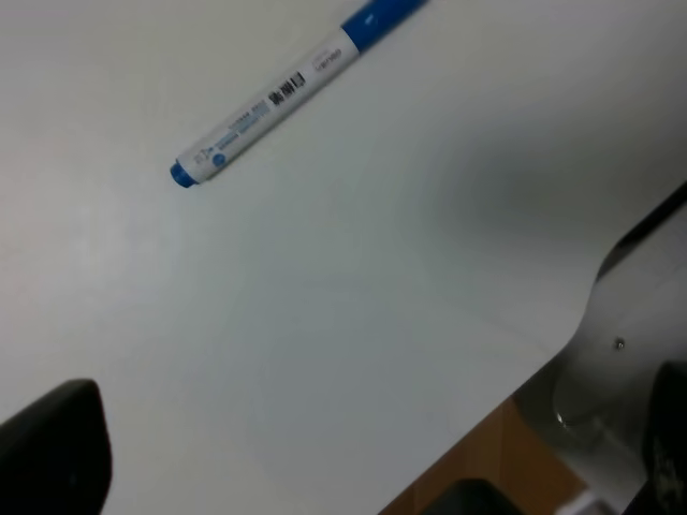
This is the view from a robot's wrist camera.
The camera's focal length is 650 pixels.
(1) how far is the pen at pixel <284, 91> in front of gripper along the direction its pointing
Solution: 20.5 cm
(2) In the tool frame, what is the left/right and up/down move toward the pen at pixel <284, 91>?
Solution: left 3.2 cm, up 3.0 cm
